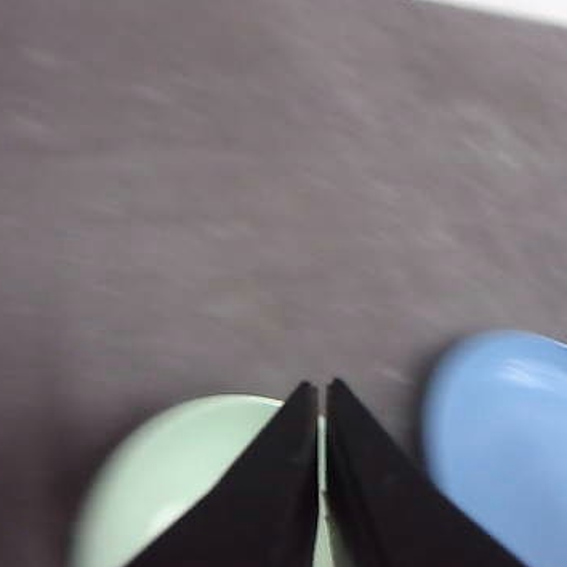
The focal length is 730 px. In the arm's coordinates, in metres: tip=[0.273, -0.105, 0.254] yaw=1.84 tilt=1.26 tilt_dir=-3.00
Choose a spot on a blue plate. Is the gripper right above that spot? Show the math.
Blue plate: at (546, 447)
Where the gripper would land: below the image
Offset right in the image ≈ 0.232 m
Offset up in the image ≈ 0.186 m
Image right, in the arm's axes = (cos(yaw), sin(yaw)) = (cos(1.84), sin(1.84)) = (-0.266, 0.964)
Image up, in the arm's axes = (-sin(yaw), cos(yaw)) = (-0.964, -0.266)
Move = offset right × image right + offset up × image up = 0.232 × (-0.266, 0.964) + 0.186 × (-0.964, -0.266) = (-0.241, 0.174) m
New position = tip + move = (0.273, -0.105) + (-0.241, 0.174) = (0.032, 0.069) m
Length of the move = √((-0.241)² + 0.174²) = 0.297 m
Lined up (within 0.02 m)? 0.297 ≥ 0.02, so no
